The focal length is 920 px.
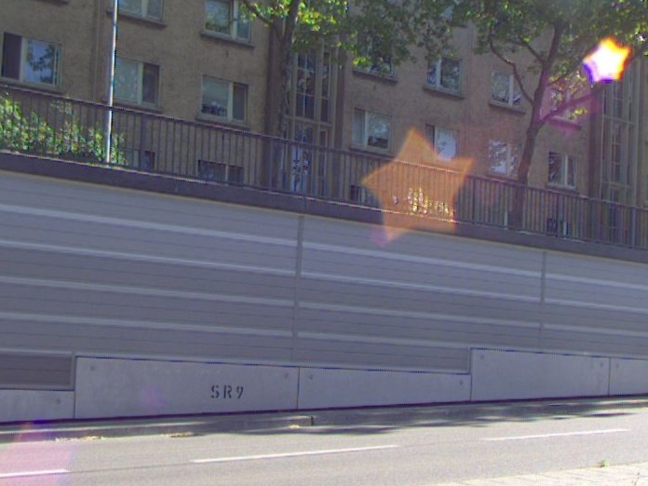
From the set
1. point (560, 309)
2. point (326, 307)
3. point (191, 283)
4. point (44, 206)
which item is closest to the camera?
point (44, 206)

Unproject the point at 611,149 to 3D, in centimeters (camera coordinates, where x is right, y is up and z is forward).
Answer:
(1306, 406, 4323)

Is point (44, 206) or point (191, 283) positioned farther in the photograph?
point (191, 283)

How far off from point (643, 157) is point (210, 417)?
34.0m

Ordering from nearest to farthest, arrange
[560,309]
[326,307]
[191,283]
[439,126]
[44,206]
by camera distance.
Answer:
[44,206] < [191,283] < [326,307] < [560,309] < [439,126]

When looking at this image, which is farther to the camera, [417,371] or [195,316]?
[417,371]

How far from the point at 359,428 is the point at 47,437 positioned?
446cm

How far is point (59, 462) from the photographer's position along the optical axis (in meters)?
9.50

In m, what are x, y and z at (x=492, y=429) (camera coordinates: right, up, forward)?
(2.38, -2.55, 13.03)

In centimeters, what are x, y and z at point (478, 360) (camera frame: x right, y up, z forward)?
(302, -224, 1824)

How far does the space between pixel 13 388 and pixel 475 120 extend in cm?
2759

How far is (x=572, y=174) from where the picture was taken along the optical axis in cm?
4070

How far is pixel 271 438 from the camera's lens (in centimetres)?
1198

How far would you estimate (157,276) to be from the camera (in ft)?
47.7

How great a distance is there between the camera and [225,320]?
15210mm

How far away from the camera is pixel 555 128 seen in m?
40.3

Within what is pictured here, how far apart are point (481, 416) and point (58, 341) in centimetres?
713

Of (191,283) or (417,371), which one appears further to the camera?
(417,371)

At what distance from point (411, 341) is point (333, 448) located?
6.55 m

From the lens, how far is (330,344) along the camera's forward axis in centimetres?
1634

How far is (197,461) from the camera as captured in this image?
9457mm

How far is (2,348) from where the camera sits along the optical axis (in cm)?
1307

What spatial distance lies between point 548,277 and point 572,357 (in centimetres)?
172
